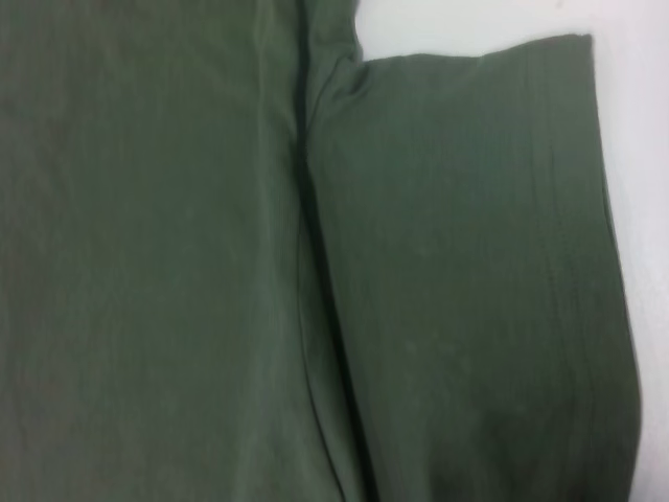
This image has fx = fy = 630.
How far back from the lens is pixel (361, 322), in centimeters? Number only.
22.5
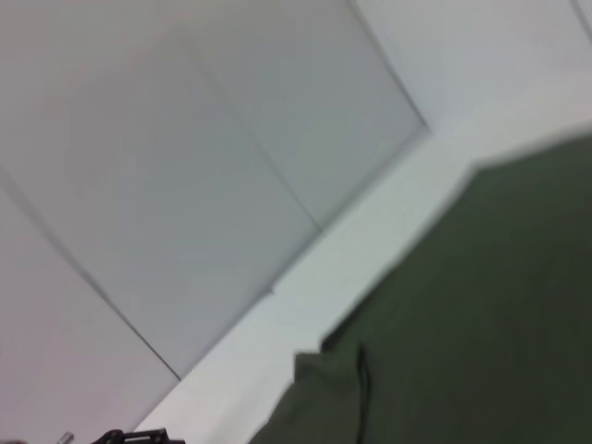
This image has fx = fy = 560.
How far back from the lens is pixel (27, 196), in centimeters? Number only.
80.4
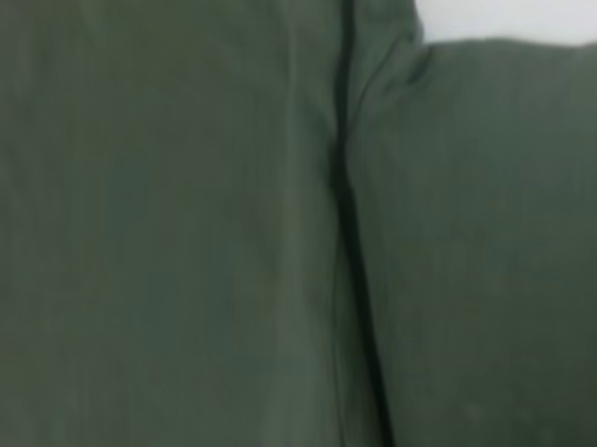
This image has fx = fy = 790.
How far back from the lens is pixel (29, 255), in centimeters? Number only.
30.4
